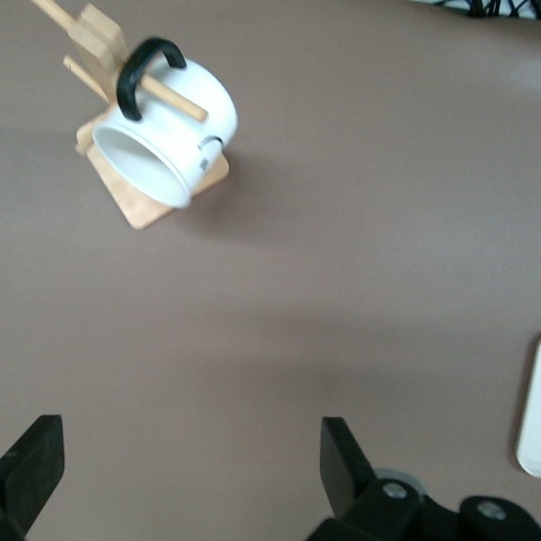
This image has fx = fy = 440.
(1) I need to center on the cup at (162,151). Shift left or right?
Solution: left
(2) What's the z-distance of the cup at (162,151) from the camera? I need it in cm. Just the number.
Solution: 32.2
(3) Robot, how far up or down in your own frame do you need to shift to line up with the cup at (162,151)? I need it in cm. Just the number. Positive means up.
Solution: 13.9
